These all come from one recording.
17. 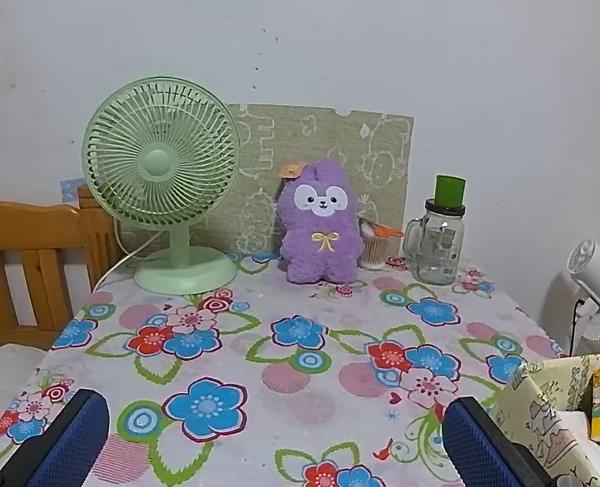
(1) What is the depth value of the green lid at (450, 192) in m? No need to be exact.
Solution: That's 0.65m.
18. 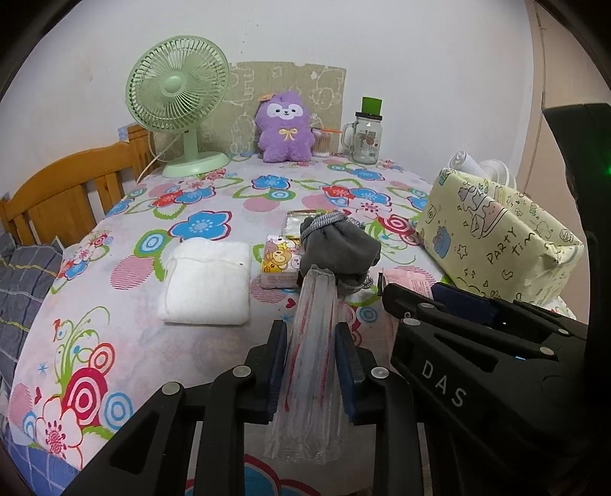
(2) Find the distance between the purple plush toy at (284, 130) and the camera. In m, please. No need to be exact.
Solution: I'd say 0.49m.
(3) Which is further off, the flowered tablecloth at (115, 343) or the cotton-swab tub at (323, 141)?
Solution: It would be the cotton-swab tub.
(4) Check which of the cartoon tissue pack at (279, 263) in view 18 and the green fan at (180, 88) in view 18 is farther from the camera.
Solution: The green fan is further away.
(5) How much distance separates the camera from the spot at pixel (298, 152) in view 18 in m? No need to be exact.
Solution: It's 0.52m away.
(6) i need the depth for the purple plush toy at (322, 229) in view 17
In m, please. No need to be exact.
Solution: The camera is 0.66m from the purple plush toy at (322, 229) in view 17.
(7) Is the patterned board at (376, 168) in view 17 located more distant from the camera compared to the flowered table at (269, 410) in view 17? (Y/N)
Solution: Y.
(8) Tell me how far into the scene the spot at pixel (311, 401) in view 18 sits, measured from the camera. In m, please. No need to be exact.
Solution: It's 0.08m away.
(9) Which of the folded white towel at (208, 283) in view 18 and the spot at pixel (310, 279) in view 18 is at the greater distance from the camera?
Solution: My answer is the folded white towel at (208, 283) in view 18.
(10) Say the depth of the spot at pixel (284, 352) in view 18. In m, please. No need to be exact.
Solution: About 0.10m.
